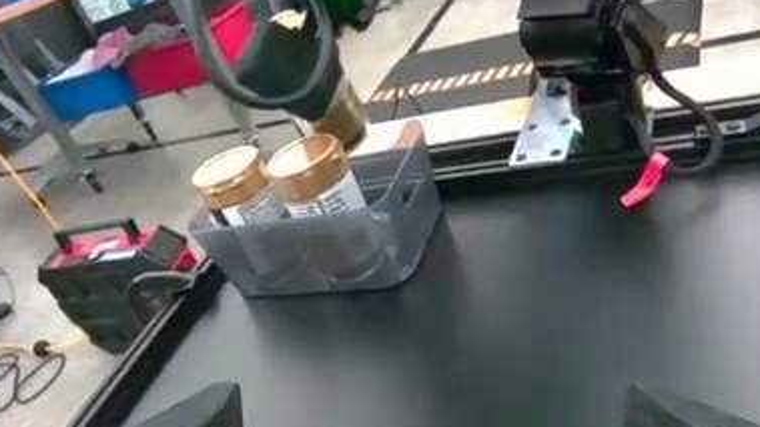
(1) I'm about to grab the lid at pixel (231, 179). How wide is it?
Solution: 55mm wide.
